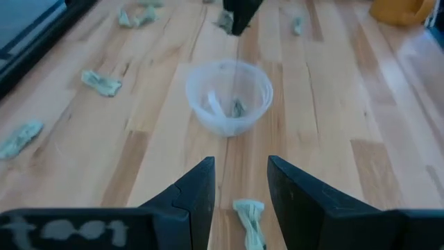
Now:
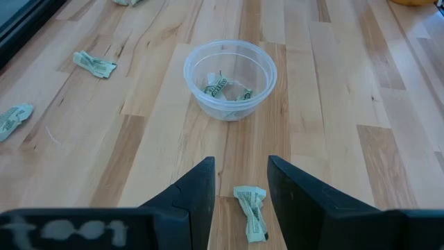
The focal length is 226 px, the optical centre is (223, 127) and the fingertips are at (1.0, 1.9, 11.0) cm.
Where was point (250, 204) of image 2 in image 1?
[248, 216]
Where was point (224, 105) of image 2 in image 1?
[223, 121]
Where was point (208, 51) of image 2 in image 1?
[208, 70]
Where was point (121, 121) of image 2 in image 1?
[126, 136]
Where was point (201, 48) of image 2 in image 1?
[201, 67]
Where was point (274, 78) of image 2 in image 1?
[271, 94]
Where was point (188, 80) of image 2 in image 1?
[189, 97]
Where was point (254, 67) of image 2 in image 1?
[251, 85]
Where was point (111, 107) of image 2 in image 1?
[116, 123]
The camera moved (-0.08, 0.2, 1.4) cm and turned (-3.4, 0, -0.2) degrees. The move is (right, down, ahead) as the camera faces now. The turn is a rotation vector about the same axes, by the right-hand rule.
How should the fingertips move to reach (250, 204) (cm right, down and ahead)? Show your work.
Match in image 1: (248, 216)
Lens distortion: small
Without the rotation = (248, 216) rotated by (3.4, 0, 0.2) degrees = (247, 201)
Disparity in x = 247 - 250 = -3 px, too small to triangulate
Estimated depth ≈ 22.5 cm
Right of the camera = (x - centre x) × depth / focal length = (250 - 223) × 22.5 / 226 = 2.7 cm
Down from the camera = (y - centre y) × depth / focal length = (204 - 127) × 22.5 / 226 = 7.7 cm
Offset = (right, down, depth) - fingertips = (2.7, 7.7, 22.5) - (1.0, 1.9, 11.0) = (1.7, 5.8, 11.5) cm
Between the fingers? no
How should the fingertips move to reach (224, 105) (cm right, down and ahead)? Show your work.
Match in image 1: (223, 121)
Lens distortion: small
Without the rotation = (223, 121) rotated by (3.4, 0, 0.2) degrees = (223, 108)
Disparity in y = 108 - 105 = 3 px, too small to triangulate
Estimated depth ≈ 23.5 cm
Right of the camera = (x - centre x) × depth / focal length = (224 - 223) × 23.5 / 226 = 0.1 cm
Down from the camera = (y - centre y) × depth / focal length = (105 - 127) × 23.5 / 226 = -2.3 cm
Offset = (right, down, depth) - fingertips = (0.1, -2.3, 23.5) - (1.0, 1.9, 11.0) = (-0.9, -4.2, 12.5) cm
Between the fingers? no
